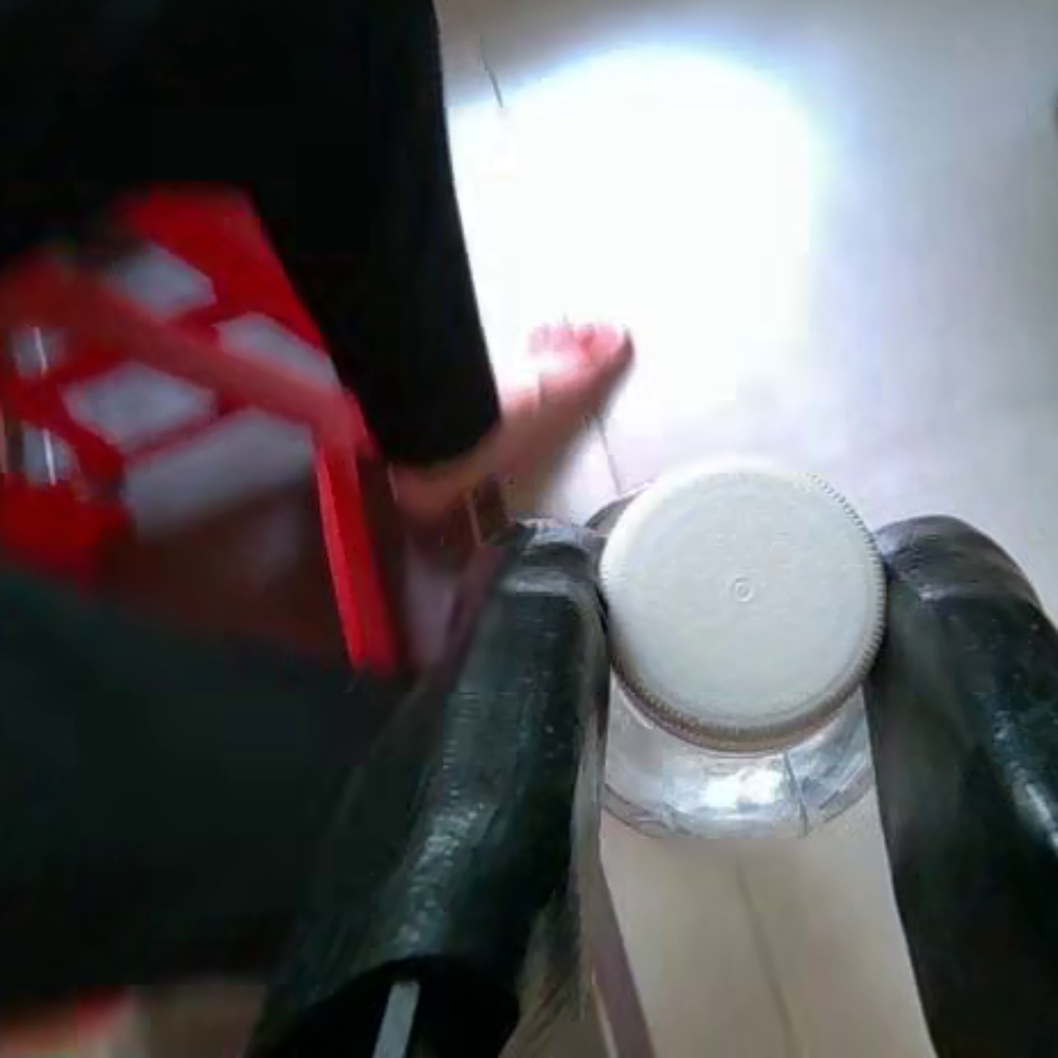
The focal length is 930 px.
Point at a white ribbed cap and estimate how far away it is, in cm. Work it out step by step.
Position in the image: (741, 567)
Edge pixels: (742, 465), (742, 746)
Span in pixels = 746 - 465 = 281 px
Actual span ≈ 2.6 cm
Distance = focal length * actual span / span in pixels = 930 * 2.6 / 281 = 8.6 cm
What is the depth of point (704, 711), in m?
0.084
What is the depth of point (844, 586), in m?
0.087
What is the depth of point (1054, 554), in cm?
68.9
